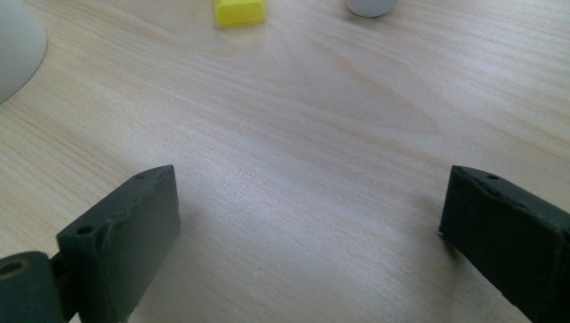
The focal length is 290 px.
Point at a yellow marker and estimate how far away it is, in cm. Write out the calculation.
Pixel: (230, 16)
Edge pixels: (215, 13), (265, 13)
Size in the image = 265 − 215 = 50 px
Actual size ≈ 2.4 cm
Distance = focal length × actual size / size in the image = 290 × 2.4 / 50 = 13.9 cm
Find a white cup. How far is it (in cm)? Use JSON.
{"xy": [22, 32], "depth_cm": 12.6}
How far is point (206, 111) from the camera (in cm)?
12.1
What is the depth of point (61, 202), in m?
0.10
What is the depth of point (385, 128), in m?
0.12
